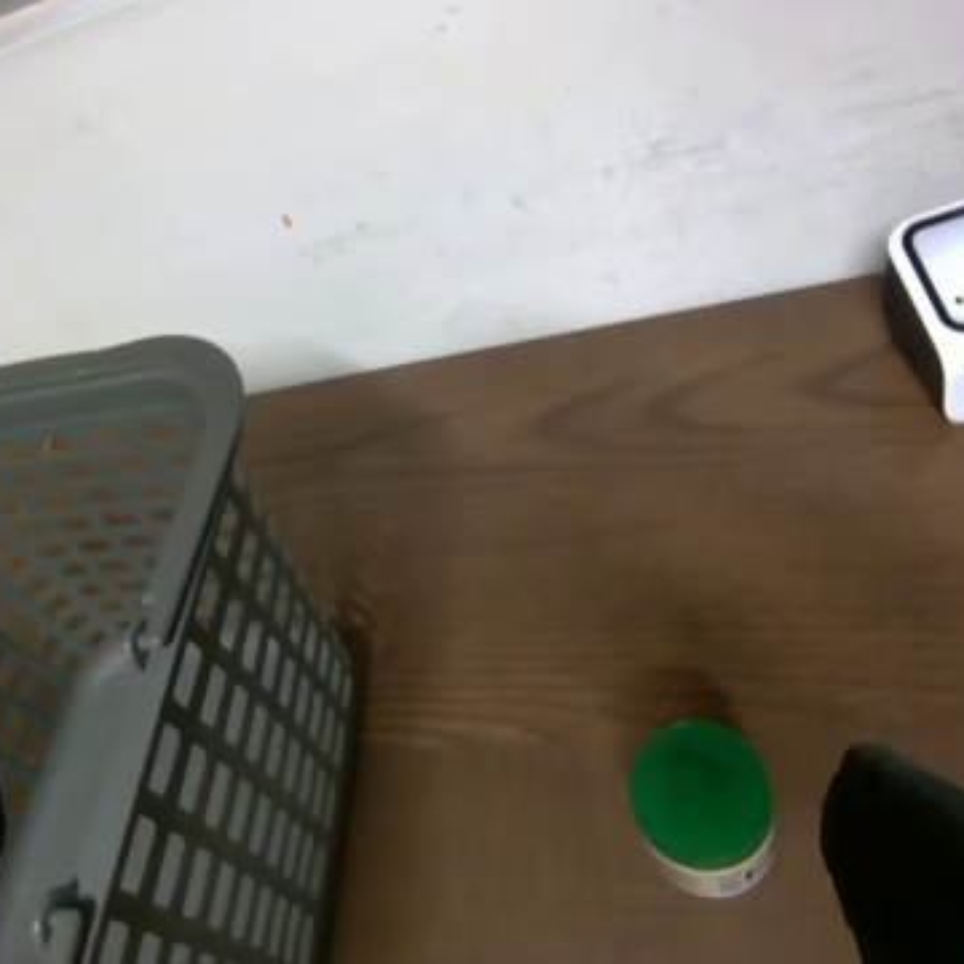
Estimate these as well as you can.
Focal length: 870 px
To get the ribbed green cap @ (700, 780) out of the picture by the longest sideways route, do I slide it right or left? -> Left.
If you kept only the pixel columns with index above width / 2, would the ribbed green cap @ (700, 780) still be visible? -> Yes.
